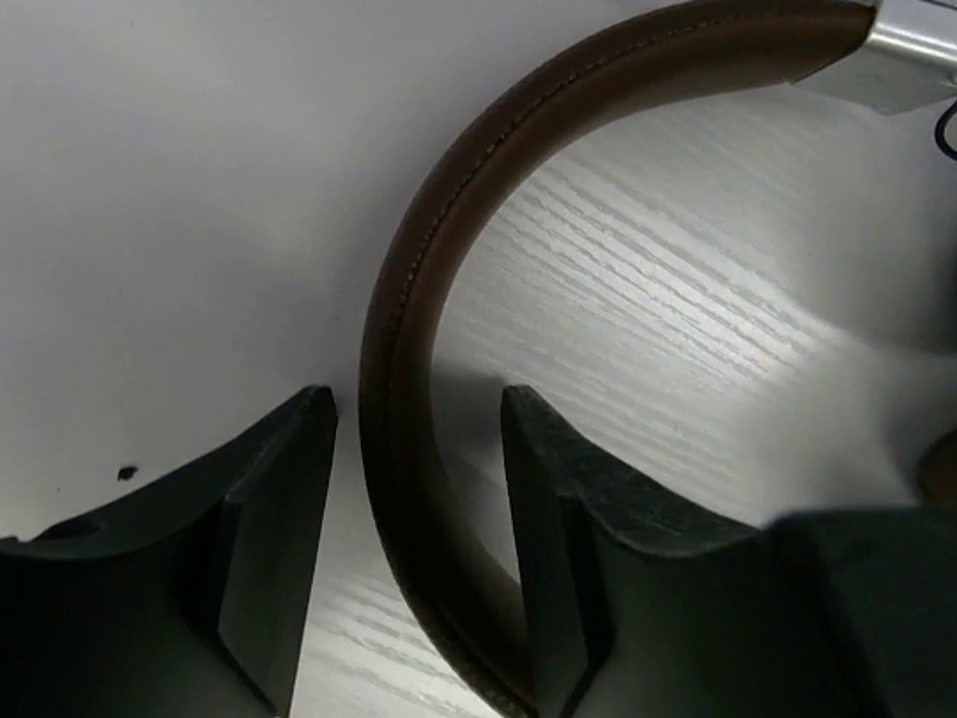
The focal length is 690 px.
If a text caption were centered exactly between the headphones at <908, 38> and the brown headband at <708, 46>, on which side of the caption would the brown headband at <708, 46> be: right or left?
Left.
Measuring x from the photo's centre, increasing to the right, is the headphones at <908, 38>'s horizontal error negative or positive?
Positive.
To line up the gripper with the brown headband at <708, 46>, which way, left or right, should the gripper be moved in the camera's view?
Right.
